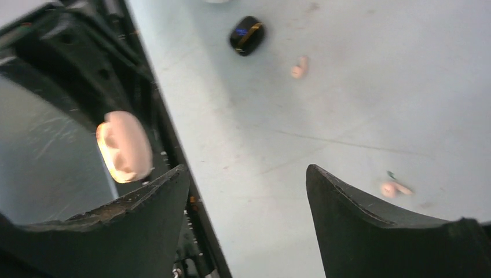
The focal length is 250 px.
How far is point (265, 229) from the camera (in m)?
0.34
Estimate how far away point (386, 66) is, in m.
0.30
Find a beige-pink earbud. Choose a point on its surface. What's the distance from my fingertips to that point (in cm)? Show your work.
Where the fingertips would meet: pixel (246, 169), depth ≈ 14.9 cm
Beige-pink earbud: pixel (123, 143), depth ≈ 19.0 cm
Ahead = object depth - fingertip depth = 19.0 - 14.9 = 4.1 cm
Right of the fingertips ≈ -9.4 cm
Down from the fingertips ≈ -1.5 cm
Total distance = sqrt(ahead^2 + right^2 + down^2) = sqrt(4.1^2 + (-9.4)^2 + (-1.5)^2) = 10.4 cm
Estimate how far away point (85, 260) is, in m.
0.06
